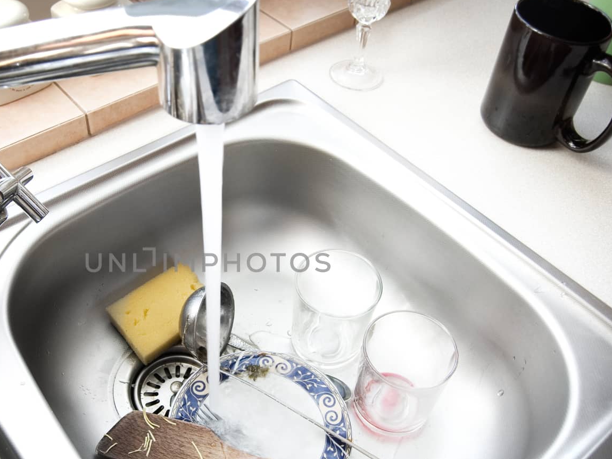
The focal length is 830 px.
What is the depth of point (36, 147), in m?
0.810
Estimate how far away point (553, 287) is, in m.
0.690
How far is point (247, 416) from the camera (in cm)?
72.7
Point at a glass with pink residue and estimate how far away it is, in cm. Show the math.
Pixel: (403, 371)
Edge pixels: (380, 432), (423, 315)
Span in pixels = sqrt((423 - 380)^2 + (432 - 315)^2) = 125 px
Physical span ≈ 10.9 cm
Depth = focal length * physical span / span in pixels = 830 * 10.9 / 125 = 72.4 cm
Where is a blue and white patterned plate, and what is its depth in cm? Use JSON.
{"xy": [299, 379], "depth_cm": 73.9}
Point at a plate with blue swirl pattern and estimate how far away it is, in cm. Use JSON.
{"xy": [267, 426], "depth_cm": 72.2}
